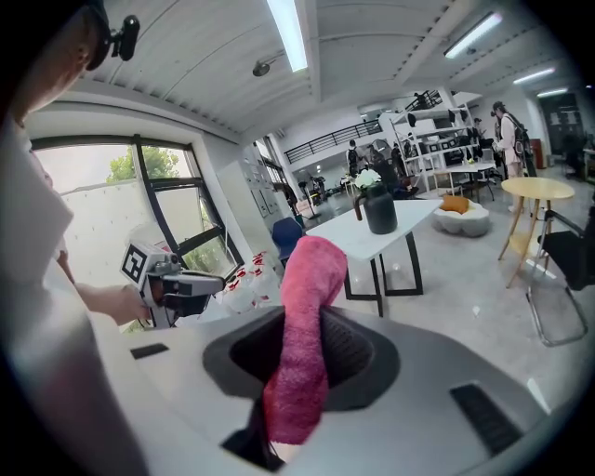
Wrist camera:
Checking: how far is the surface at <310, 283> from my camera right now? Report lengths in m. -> 0.11 metres
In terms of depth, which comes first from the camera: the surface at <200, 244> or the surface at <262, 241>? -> the surface at <200, 244>
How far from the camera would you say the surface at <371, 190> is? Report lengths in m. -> 0.55 metres
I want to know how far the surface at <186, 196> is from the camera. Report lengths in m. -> 1.63 metres
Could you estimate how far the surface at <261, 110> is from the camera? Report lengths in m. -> 2.12 metres
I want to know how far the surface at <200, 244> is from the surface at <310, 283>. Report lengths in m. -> 2.01 metres
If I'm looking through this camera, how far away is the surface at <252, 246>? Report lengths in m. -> 2.12 metres
